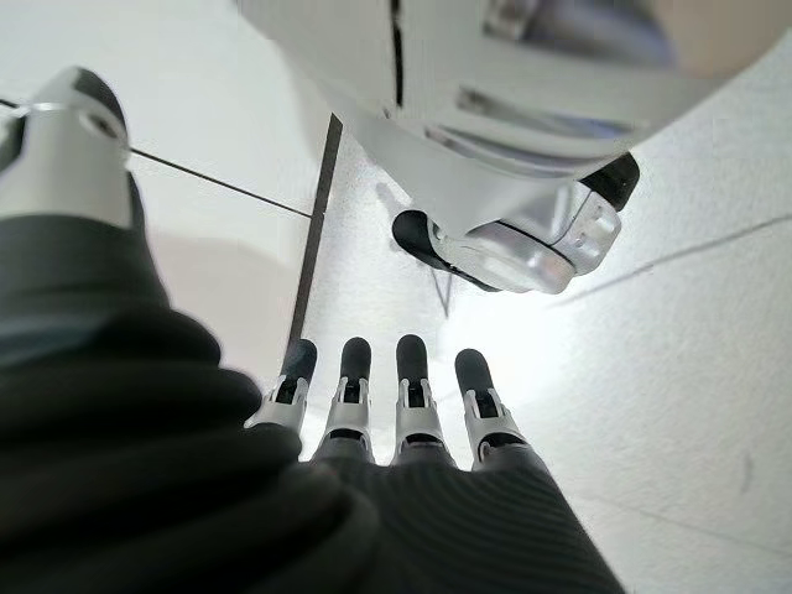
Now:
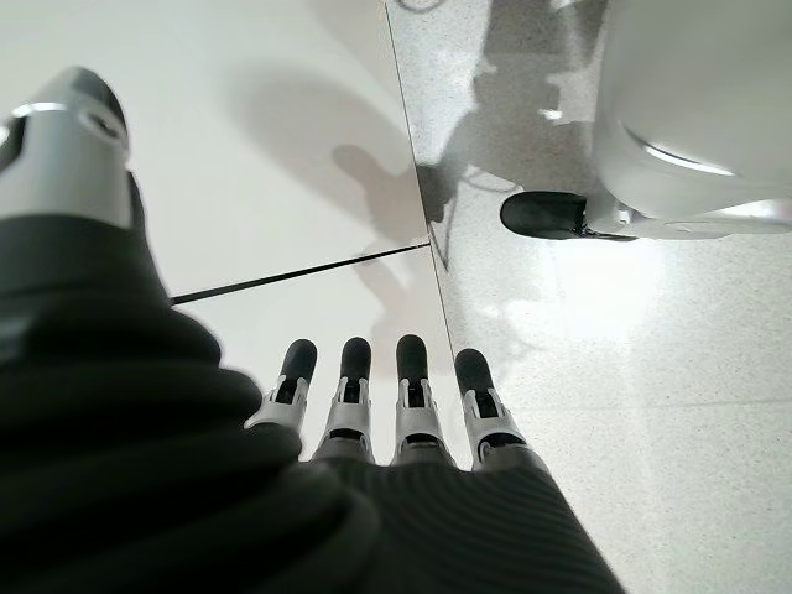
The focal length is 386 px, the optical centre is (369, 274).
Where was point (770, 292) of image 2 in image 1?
[583, 384]
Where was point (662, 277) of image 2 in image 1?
[502, 336]
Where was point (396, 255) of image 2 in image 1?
[243, 195]
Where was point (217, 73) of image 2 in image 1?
out of view
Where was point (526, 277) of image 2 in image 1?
[390, 289]
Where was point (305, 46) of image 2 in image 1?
out of view
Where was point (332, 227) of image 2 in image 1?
[125, 95]
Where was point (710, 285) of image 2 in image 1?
[537, 358]
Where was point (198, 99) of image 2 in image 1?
out of view
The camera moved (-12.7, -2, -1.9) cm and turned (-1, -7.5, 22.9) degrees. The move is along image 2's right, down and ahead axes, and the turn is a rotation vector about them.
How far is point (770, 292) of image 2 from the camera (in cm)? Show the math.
In image 1: (583, 384)
Lens distortion: too large to triangulate
Estimated depth ~ 52.3 cm
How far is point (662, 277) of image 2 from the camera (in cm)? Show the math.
In image 1: (502, 336)
Lens distortion: too large to triangulate
Estimated depth ~ 55.3 cm
